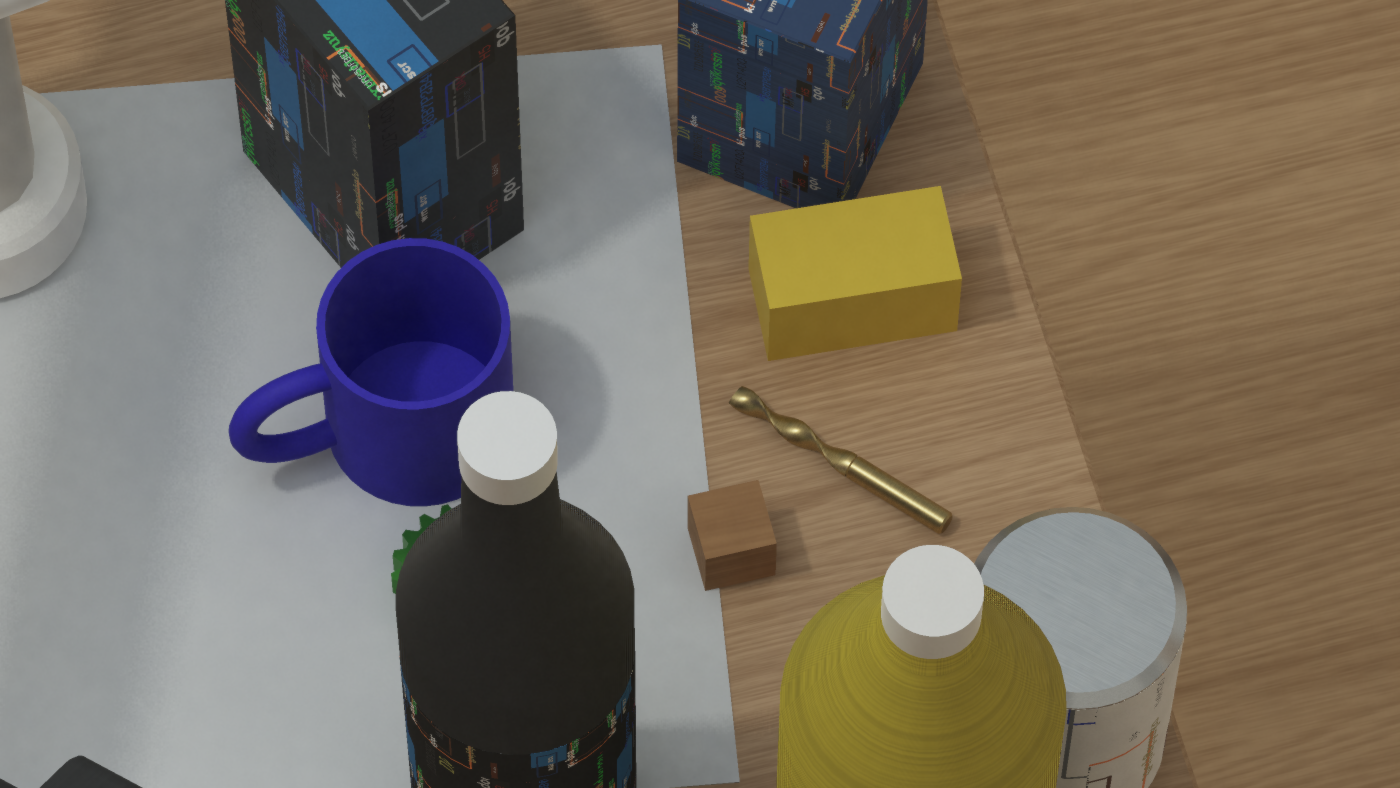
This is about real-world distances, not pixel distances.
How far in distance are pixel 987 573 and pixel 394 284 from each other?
253 mm

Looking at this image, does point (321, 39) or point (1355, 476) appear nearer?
point (321, 39)

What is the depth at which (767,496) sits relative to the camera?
219.8 cm

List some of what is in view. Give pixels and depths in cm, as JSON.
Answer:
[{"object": "block", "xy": [731, 535], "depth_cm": 216.1}, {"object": "bottle", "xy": [516, 623], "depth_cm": 193.2}]

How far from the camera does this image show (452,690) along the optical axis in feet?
6.419

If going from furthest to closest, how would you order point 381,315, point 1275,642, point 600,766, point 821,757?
point 1275,642 > point 381,315 > point 600,766 > point 821,757

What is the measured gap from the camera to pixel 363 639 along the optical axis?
2170mm

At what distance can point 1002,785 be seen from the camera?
1885mm

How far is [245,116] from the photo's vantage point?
7.310 feet

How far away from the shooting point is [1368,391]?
3115 mm

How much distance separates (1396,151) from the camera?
3.178m

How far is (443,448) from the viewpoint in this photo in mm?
2157

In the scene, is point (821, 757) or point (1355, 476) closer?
point (821, 757)

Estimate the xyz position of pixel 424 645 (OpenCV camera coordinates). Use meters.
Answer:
(-0.087, 0.079, 1.956)

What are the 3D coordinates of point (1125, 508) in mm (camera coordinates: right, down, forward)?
(211, 57, 3084)

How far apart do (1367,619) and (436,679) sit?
3.850 feet

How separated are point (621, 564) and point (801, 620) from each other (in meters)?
0.216

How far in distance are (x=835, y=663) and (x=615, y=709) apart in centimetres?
13.8
